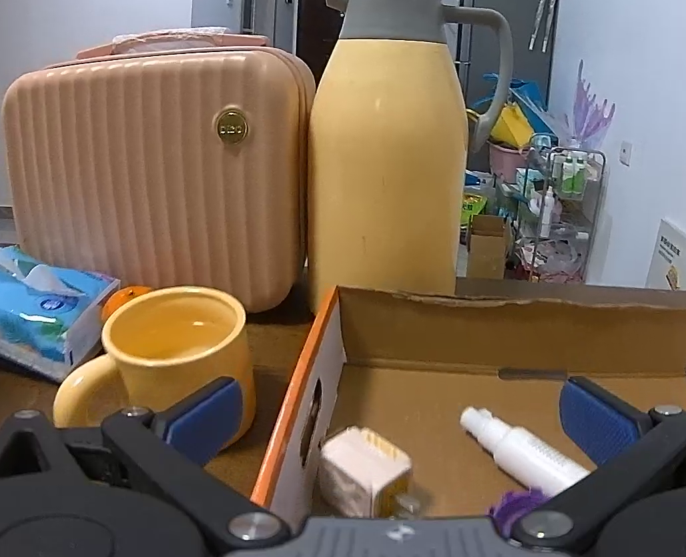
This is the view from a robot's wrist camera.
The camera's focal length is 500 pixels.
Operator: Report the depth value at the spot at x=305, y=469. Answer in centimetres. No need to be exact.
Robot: 26 centimetres
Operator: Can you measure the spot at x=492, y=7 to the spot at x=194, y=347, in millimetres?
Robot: 2831 millimetres
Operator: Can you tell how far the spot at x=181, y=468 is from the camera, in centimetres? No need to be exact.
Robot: 8 centimetres
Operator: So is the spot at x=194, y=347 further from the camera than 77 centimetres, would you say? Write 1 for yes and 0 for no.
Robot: 0
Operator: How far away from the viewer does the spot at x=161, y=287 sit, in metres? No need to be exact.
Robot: 0.44 metres
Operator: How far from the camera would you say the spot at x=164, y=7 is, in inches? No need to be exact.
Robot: 90 inches
